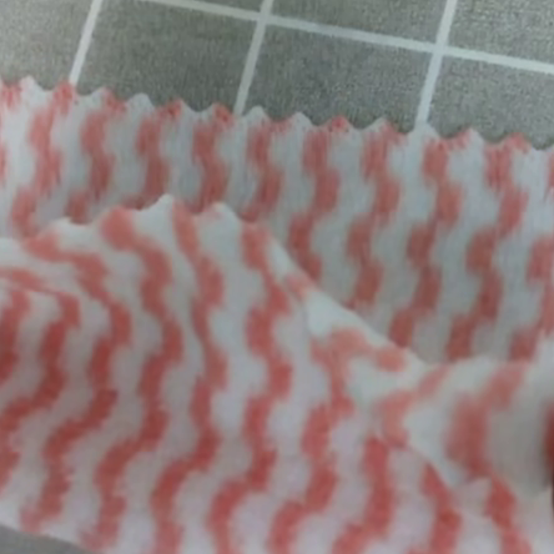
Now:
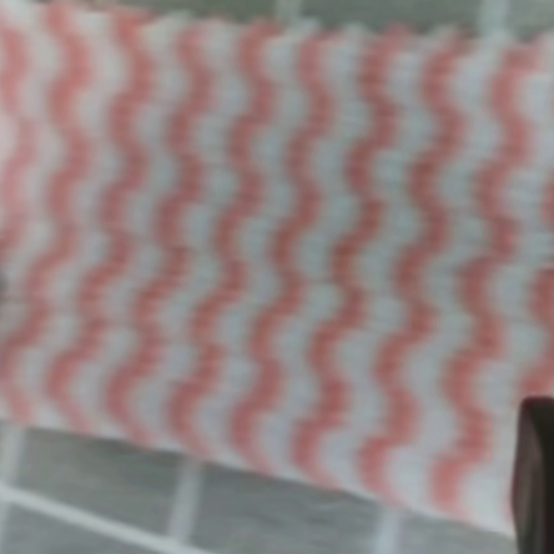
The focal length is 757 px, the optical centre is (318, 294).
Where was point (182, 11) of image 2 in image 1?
[136, 96]
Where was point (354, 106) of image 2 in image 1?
[294, 190]
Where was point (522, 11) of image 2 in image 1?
[446, 112]
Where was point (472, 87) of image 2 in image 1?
[400, 178]
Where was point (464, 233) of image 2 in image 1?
[392, 310]
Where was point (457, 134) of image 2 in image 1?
[387, 218]
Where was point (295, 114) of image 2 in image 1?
[239, 194]
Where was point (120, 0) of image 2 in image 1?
[77, 83]
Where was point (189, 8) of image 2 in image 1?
[142, 93]
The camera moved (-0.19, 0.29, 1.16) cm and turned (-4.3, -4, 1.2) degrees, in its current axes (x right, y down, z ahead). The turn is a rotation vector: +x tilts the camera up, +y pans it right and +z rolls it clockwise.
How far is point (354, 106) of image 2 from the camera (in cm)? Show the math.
Same point in image 1: (294, 190)
Lens distortion: small
Without the rotation = (294, 190) rotated by (4.3, 4, -1.2) degrees = (344, 131)
Disparity in y = 131 − 106 = 25 px
Pixels from centre = 131 − 294 = -163 px
Depth = (focal length × move down − pixels from centre × move ahead) / disparity = (757 × 0.29 − (-163) × 1.16) / 25 = (219.53 − (-189.08)) / 25 = 408.61 / 25 = 16.3 cm
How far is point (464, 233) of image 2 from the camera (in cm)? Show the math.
Same point in image 1: (392, 310)
Lens distortion: small
Without the rotation = (392, 310) rotated by (4.3, 4, -1.2) degrees = (446, 251)
Disparity in x = 446 − 464 = -18 px
Pixels from centre = 446 − 318 = 128 px
Depth = (focal length × move right − pixels from centre × move ahead) / disparity = (757 × (-0.19) − 128 × 1.16) / (-18) = (-143.83 − 148.48) / (-18) = -292.31 / (-18) = 16.2 cm
